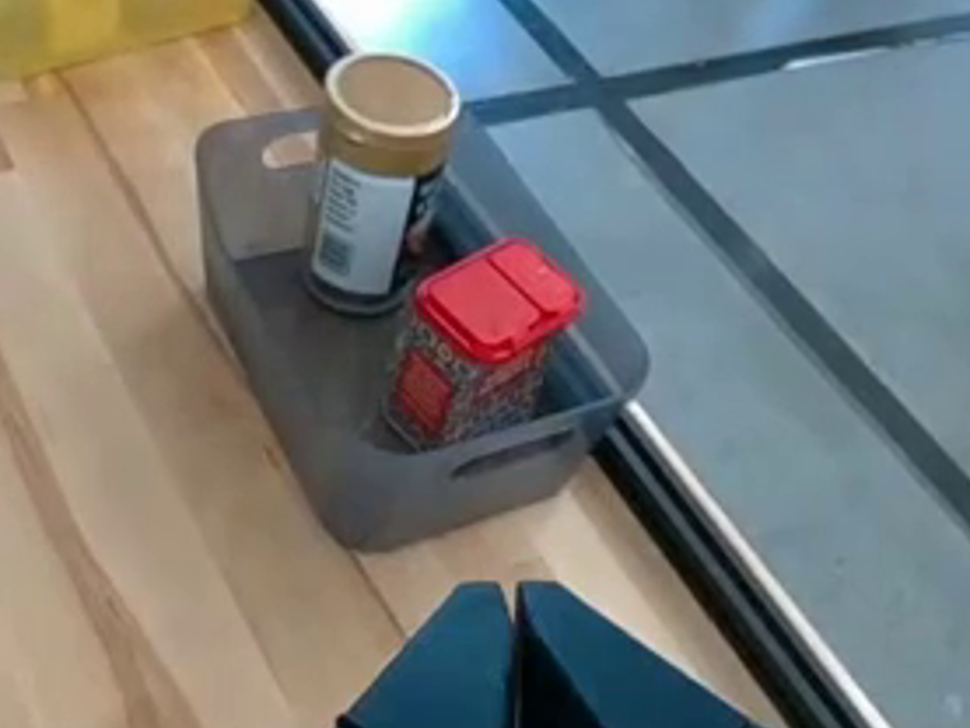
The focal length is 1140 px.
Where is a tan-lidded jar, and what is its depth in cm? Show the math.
Location: (397, 103)
Edges: (368, 312), (398, 58)
Apparent span = sqrt((398 - 368)**2 + (312 - 58)**2) = 256 px
Real span ~ 11.6 cm
Distance = focal length * real span / apparent span = 1140 * 11.6 / 256 = 51.7 cm
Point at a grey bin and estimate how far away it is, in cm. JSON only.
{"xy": [397, 495], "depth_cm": 44.8}
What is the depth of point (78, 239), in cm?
55.7
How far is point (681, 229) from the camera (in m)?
2.039
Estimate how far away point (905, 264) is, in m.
2.105
